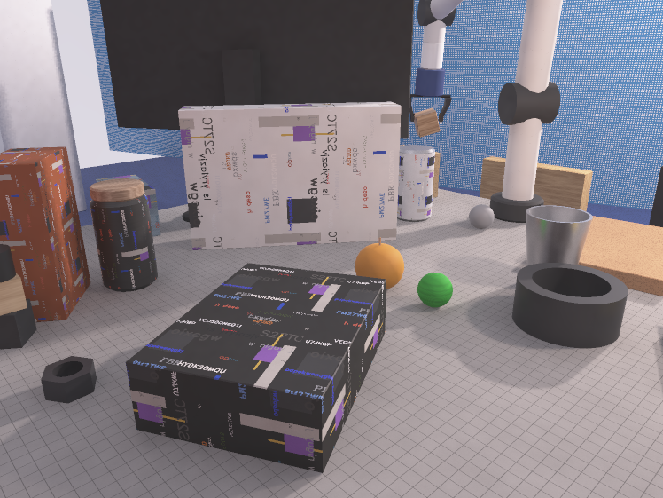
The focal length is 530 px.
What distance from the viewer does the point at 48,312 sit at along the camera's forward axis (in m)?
0.579

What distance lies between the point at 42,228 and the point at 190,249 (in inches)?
10.28

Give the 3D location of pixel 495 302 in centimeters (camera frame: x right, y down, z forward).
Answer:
(19.0, 6.2, 62.0)

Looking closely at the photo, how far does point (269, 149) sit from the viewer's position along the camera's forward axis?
2.468 feet

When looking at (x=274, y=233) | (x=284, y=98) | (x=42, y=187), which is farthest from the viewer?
(x=284, y=98)

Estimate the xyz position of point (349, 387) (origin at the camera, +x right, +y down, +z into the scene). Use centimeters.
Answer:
(1.4, 11.0, 42.3)

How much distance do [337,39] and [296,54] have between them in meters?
0.071

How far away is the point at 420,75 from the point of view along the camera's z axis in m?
1.323

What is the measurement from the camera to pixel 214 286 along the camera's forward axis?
0.668m

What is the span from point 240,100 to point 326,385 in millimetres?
628

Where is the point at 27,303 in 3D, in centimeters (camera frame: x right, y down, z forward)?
(-31.4, 5.6, 54.7)

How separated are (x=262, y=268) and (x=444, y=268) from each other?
0.903 ft

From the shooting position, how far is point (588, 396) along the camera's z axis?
451 mm

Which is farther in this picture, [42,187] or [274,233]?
[274,233]

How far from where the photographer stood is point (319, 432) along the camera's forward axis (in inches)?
14.10

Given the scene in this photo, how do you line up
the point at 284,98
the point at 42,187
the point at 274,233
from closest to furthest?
the point at 42,187, the point at 274,233, the point at 284,98

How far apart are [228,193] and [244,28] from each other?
0.289 meters

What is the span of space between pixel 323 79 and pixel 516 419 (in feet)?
1.979

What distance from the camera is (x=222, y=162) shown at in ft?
2.462

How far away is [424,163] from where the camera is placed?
87.6cm

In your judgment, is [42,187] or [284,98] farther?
[284,98]

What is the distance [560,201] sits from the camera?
2436 mm
